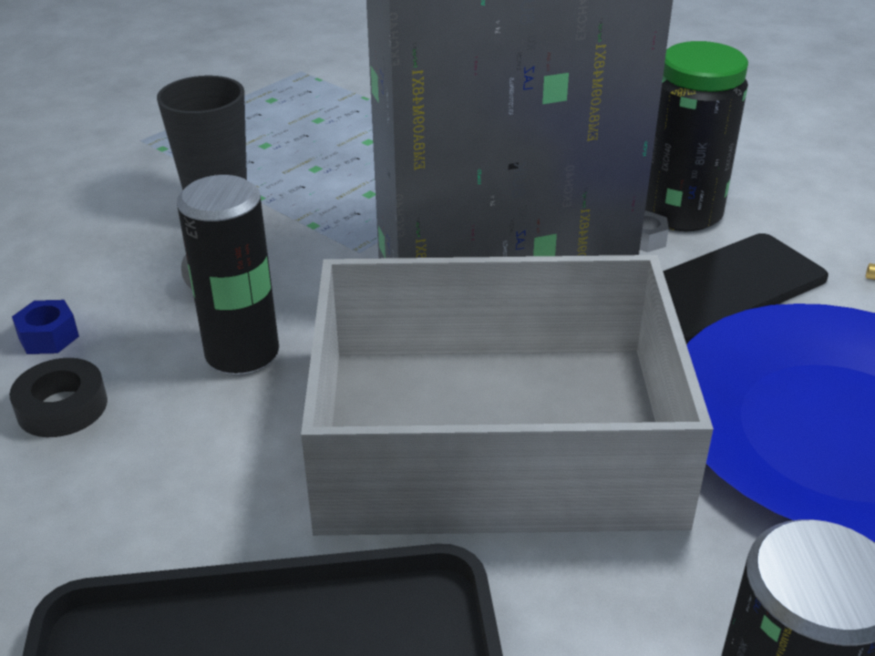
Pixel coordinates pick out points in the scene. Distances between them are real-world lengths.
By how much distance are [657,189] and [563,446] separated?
13.95 inches

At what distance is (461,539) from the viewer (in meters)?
0.62

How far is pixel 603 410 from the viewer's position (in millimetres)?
703

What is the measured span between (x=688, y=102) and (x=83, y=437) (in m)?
0.50

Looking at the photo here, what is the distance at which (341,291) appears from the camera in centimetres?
71.5

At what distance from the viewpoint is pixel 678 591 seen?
0.59m

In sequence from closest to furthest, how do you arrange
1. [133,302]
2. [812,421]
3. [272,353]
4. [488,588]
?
[488,588] < [812,421] < [272,353] < [133,302]

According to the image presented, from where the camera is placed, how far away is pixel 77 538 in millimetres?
622

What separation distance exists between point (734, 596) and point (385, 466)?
0.21 metres

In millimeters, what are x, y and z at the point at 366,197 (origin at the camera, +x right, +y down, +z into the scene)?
(-62, -115, 929)

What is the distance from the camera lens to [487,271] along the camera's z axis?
70.7 centimetres

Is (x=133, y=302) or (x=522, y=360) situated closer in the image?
(x=522, y=360)

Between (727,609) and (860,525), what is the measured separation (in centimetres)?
9.7

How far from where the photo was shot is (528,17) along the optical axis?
0.66m

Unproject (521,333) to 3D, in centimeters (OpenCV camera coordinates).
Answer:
(5.9, 0.4, 74.0)

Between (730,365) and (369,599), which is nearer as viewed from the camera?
(369,599)

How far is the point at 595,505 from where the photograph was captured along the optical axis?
2.000 feet

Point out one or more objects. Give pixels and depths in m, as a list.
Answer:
- phone (738,281): 0.811 m
- jar (696,133): 0.820 m
